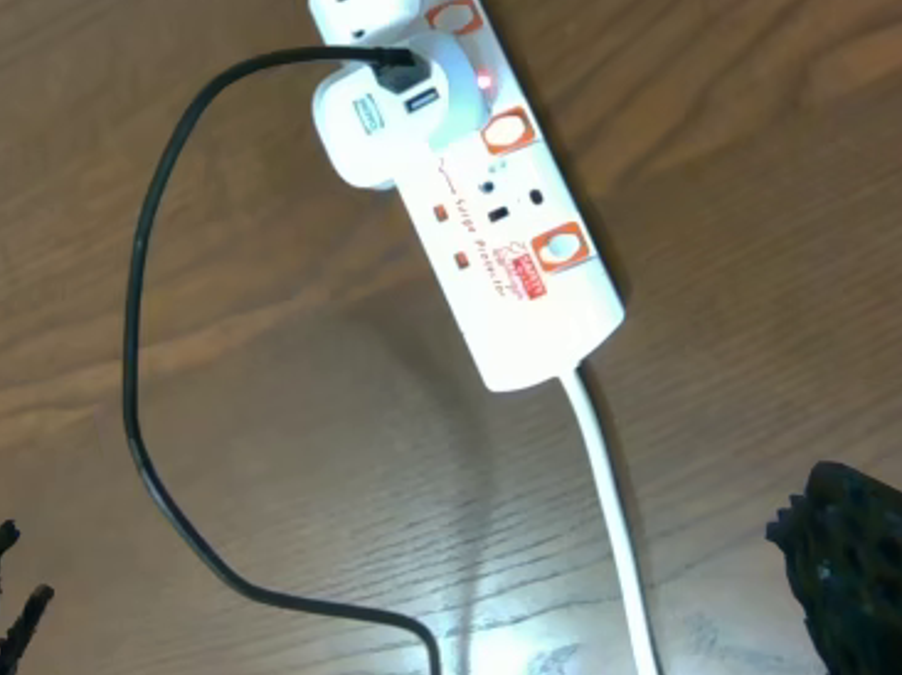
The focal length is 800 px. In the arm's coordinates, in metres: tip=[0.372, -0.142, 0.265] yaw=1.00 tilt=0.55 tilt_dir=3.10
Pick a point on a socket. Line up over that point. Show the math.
Socket: pixel (474, 198)
Spot straight below the gripper: (539, 373)
Gap right in the image ~ -0.026 m
Gap up in the image ~ 0.075 m
Image right, in the arm's axes = (cos(yaw), sin(yaw)) = (cos(1.00), sin(1.00)) = (0.540, 0.841)
Image up, in the arm's axes = (-sin(yaw), cos(yaw)) = (-0.841, 0.540)
Move = gap right * image right + gap up * image up = -0.026 * (0.540, 0.841) + 0.075 * (-0.841, 0.540) = (-0.077, 0.019) m
New position = tip + move = (0.372, -0.142) + (-0.077, 0.019) = (0.295, -0.123) m
Distance to move = sqrt((-0.077)**2 + 0.019**2) = 0.079 m
Lined up already (within 0.02 m)? 0.079 >= 0.02, so no
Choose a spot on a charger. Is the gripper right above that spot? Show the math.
Charger: pixel (434, 94)
Spot straight below the gripper: (539, 373)
Gap right in the image ~ -0.037 m
Gap up in the image ~ 0.112 m
Image right, in the arm's axes = (cos(yaw), sin(yaw)) = (cos(1.00), sin(1.00)) = (0.540, 0.841)
Image up, in the arm's axes = (-sin(yaw), cos(yaw)) = (-0.841, 0.540)
Move = gap right * image right + gap up * image up = -0.037 * (0.540, 0.841) + 0.112 * (-0.841, 0.540) = (-0.114, 0.029) m
New position = tip + move = (0.372, -0.142) + (-0.114, 0.029) = (0.258, -0.113) m
Distance to move = sqrt((-0.114)**2 + 0.029**2) = 0.118 m
Lined up (within 0.02 m)? 0.118 >= 0.02, so no
